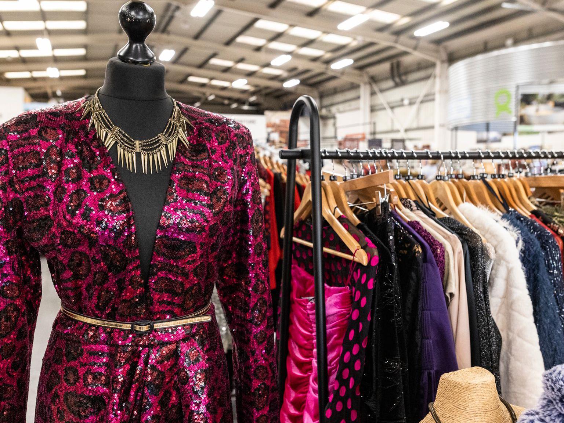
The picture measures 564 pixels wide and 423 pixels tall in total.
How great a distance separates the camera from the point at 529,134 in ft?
20.1

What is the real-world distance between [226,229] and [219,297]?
0.17 meters

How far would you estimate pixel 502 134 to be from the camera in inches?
387

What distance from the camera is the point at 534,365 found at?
148 cm

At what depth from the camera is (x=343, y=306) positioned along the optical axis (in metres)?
1.51

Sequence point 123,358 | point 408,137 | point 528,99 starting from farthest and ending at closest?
point 408,137
point 528,99
point 123,358

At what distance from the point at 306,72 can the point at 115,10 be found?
702cm

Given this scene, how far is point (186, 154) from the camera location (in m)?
0.92

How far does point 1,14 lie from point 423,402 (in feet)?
33.8

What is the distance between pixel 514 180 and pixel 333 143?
40.9ft

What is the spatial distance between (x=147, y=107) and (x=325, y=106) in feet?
54.5

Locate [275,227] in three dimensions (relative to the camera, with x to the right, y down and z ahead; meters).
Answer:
(-0.04, 0.10, 2.97)

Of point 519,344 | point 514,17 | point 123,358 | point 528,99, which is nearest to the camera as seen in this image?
point 123,358

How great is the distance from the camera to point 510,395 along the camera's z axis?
1.53 m

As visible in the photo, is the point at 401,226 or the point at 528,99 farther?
the point at 528,99

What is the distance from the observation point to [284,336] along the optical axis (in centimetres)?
167

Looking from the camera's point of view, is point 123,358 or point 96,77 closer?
point 123,358

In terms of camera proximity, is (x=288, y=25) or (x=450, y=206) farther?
(x=288, y=25)

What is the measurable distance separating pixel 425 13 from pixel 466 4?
0.79 meters

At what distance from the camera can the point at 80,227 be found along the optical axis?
0.80 metres

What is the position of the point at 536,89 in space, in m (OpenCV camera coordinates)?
(3.10, -1.49, 6.00)

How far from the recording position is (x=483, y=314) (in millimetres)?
1505

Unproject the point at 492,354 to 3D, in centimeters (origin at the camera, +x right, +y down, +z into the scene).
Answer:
(65, 44, 151)
